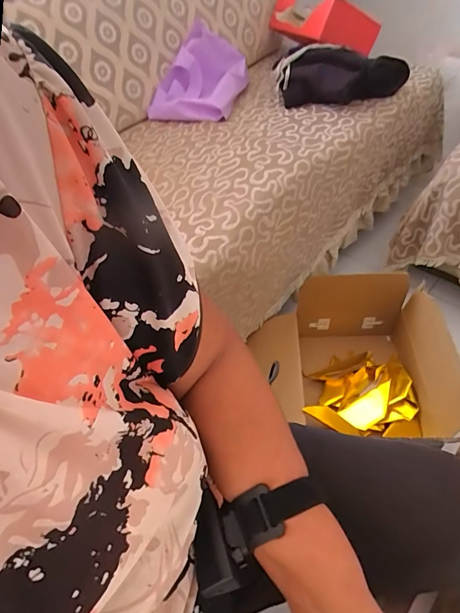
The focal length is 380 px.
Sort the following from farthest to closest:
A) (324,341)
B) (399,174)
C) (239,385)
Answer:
(399,174) → (324,341) → (239,385)

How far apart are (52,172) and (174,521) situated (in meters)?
0.232

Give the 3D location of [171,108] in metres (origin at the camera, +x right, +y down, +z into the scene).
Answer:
(-0.158, -0.531, 1.014)

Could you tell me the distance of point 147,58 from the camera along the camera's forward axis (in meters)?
0.956

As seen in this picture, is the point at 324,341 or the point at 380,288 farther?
the point at 324,341

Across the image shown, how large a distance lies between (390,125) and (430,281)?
452mm

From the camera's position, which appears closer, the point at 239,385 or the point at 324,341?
the point at 239,385

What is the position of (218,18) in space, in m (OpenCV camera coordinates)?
(-0.033, -0.802, 1.054)

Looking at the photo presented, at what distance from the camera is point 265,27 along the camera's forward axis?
125.2 cm

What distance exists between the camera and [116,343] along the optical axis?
22.7 cm

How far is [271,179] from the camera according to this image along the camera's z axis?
0.794m

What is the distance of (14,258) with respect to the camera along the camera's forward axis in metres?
0.173

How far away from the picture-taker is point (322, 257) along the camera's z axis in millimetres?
1041

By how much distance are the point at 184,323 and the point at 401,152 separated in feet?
3.846

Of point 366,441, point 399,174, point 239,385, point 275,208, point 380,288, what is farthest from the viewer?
point 399,174

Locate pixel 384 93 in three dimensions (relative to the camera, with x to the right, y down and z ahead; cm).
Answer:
(42.4, -58.3, 103.6)

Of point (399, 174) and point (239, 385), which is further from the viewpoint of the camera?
point (399, 174)

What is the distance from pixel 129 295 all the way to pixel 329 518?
0.211m

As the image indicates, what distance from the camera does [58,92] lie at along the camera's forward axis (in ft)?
0.583

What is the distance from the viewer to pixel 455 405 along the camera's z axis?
78.9 cm

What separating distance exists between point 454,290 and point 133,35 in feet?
3.556

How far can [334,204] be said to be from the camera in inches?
36.84

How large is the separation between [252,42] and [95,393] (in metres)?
1.330
